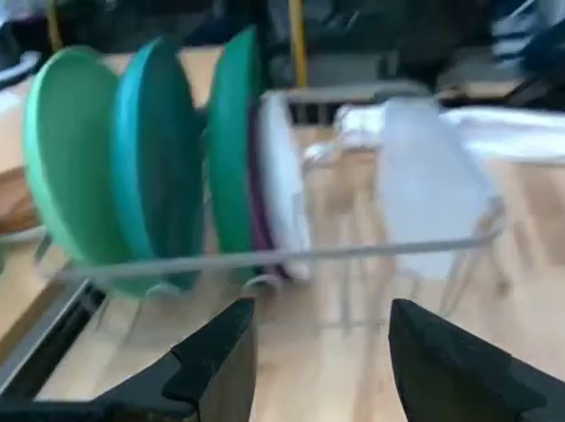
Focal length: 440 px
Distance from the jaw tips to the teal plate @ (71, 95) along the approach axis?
29.8 cm
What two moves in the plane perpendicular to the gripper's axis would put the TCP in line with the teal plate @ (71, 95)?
left: 18.4 cm and up: 5.0 cm
